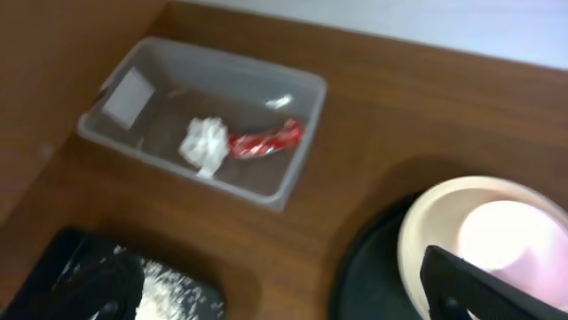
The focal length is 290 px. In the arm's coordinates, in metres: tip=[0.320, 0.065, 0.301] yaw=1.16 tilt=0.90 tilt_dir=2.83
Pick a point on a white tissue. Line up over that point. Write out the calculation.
White tissue: at (204, 149)
Going straight down, the gripper lands at: (311, 287)
Error right in the image ≈ -0.155 m
Error up in the image ≈ 0.189 m
Image right, in the arm's axes = (cos(yaw), sin(yaw)) = (cos(1.16), sin(1.16)) = (0.399, 0.917)
Image up, in the arm's axes = (-sin(yaw), cos(yaw)) = (-0.917, 0.399)
Move = error right × image right + error up × image up = -0.155 × (0.399, 0.917) + 0.189 × (-0.917, 0.399) = (-0.235, -0.067) m
New position = tip + move = (0.320, 0.065) + (-0.235, -0.067) = (0.085, -0.002) m
Length of the move = √((-0.235)² + (-0.067)²) = 0.244 m
Lined up to begin with (within 0.02 m)? 0.244 ≥ 0.02, so no
